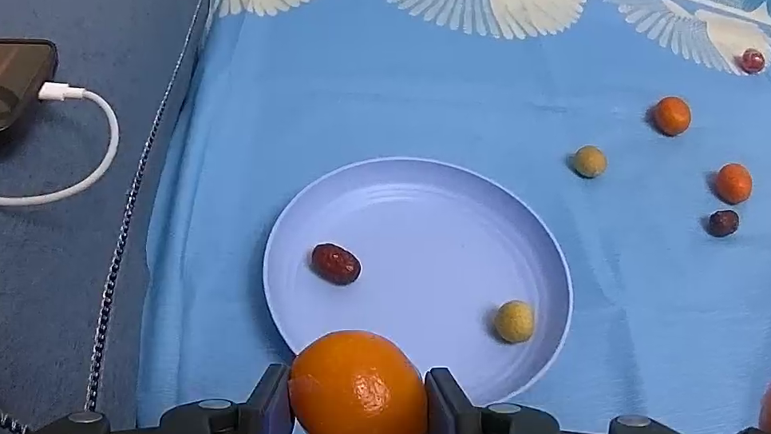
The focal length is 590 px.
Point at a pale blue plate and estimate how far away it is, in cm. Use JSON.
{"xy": [444, 244], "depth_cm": 41.5}
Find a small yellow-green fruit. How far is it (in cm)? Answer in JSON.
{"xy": [515, 320], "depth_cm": 36.3}
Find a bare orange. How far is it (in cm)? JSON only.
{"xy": [360, 400], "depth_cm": 12.9}
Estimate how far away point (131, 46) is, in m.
0.368
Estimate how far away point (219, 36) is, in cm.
55.0
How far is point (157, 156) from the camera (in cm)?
42.1
